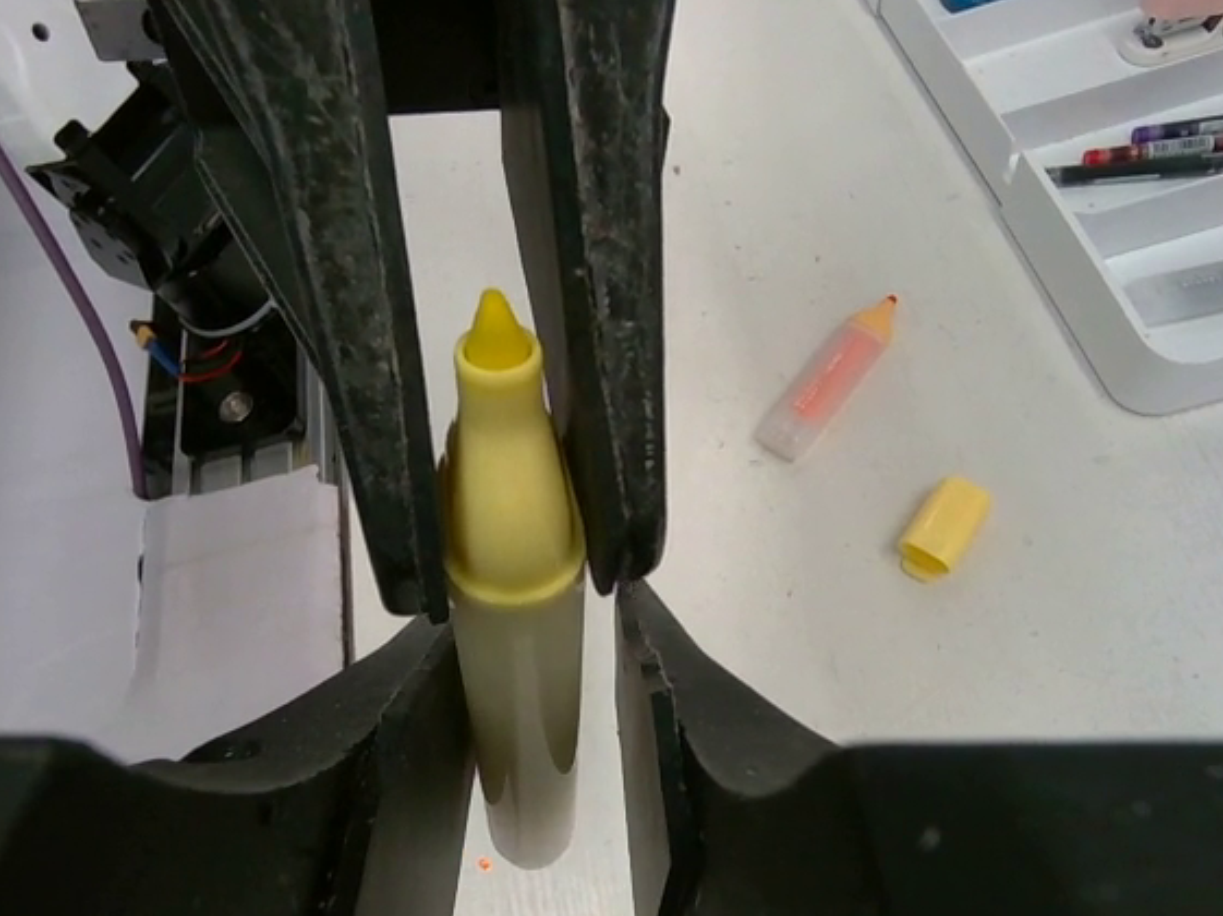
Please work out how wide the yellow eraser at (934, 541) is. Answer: roughly 0.024m
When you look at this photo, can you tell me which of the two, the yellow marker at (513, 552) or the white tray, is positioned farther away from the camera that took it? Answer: My answer is the white tray.
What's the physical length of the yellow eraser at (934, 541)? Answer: 0.047m, roughly.
